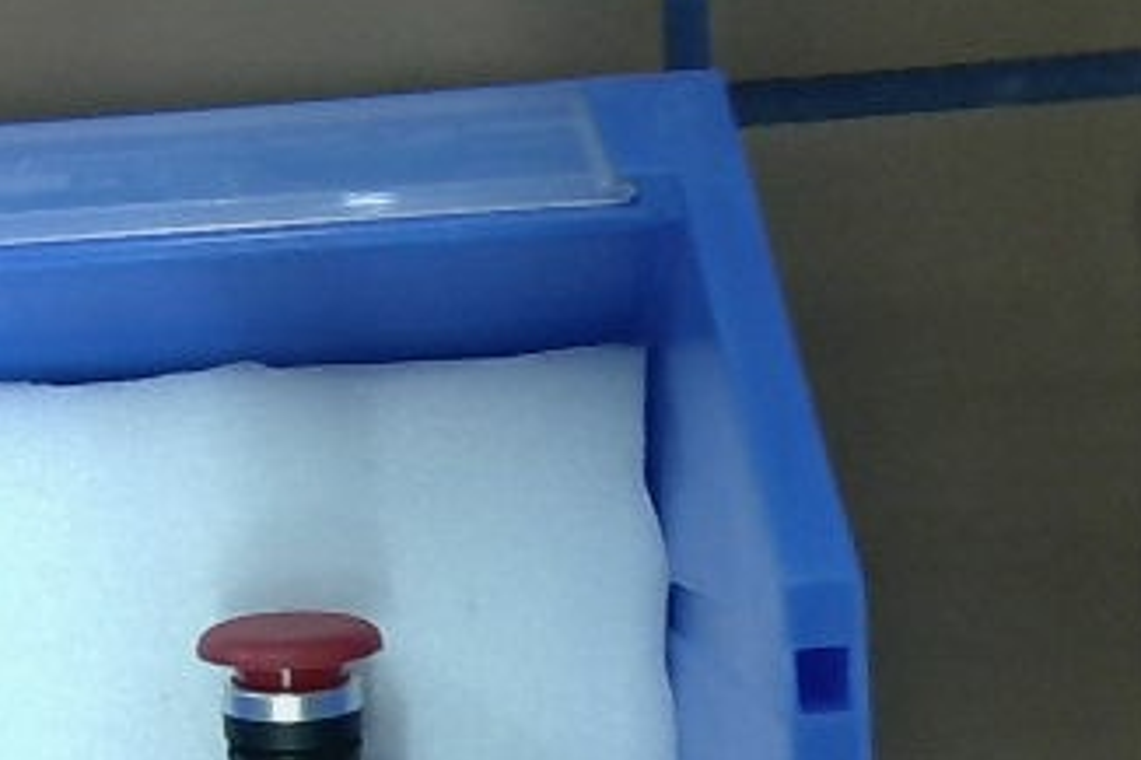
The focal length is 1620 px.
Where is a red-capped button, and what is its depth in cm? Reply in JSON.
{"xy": [288, 646], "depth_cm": 32.7}
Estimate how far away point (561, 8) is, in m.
0.365
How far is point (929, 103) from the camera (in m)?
0.365
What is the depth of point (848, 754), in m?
0.246
